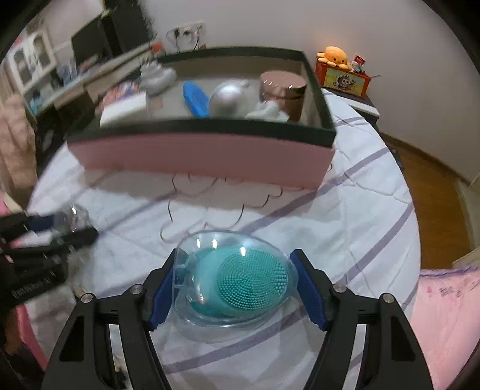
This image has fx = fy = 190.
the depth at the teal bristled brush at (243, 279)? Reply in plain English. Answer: From the viewpoint of this photo, the teal bristled brush at (243, 279) is 8.5 centimetres away.
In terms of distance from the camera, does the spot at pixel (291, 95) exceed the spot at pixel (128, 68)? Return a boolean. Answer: false
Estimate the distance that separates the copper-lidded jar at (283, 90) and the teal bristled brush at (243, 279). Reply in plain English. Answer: The copper-lidded jar at (283, 90) and the teal bristled brush at (243, 279) are 14.4 centimetres apart.
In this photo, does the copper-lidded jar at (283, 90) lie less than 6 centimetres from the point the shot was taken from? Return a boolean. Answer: false
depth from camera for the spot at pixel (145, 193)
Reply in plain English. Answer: The distance between the lens and the spot at pixel (145, 193) is 14.8 centimetres.
